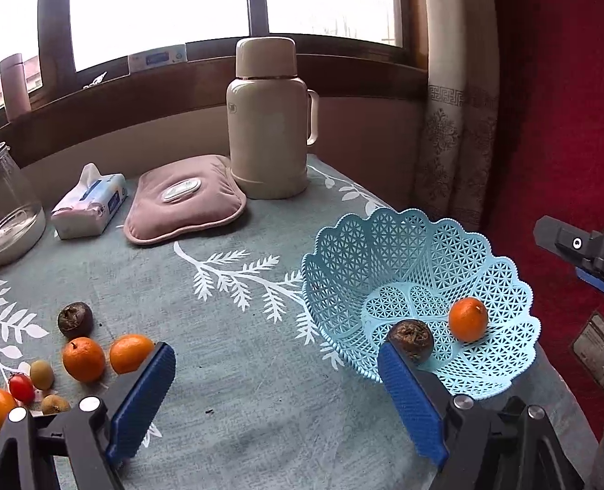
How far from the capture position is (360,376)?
204mm

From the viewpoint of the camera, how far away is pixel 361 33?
72.9 centimetres

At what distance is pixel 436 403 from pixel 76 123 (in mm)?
691

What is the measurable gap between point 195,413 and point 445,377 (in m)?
0.195

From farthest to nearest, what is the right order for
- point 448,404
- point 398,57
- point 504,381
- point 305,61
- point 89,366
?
point 398,57 → point 305,61 → point 89,366 → point 504,381 → point 448,404

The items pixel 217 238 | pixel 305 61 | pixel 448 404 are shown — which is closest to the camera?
pixel 448 404

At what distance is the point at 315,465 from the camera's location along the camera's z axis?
0.479 ft

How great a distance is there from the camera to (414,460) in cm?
14.1

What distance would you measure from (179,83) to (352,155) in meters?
0.512

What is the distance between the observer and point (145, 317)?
9.42 inches

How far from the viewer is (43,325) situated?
0.690 feet

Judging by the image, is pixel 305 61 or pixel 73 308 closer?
pixel 73 308

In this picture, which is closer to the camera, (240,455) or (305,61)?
(240,455)

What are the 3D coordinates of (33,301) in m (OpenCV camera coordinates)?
(-0.327, 0.063, 0.231)

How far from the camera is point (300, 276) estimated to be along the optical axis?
0.973 ft

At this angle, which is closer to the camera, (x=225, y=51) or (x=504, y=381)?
(x=504, y=381)

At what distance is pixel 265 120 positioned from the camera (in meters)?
0.372

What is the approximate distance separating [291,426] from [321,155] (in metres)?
0.700

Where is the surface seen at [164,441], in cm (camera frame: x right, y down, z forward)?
(-9.4, 13.7, 14.9)

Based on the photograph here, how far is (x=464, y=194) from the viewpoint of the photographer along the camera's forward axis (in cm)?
84.9

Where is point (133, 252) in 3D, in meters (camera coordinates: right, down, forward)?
(-0.207, 0.007, 0.311)

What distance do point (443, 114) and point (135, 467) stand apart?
0.996 metres

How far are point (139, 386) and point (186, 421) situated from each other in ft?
0.408
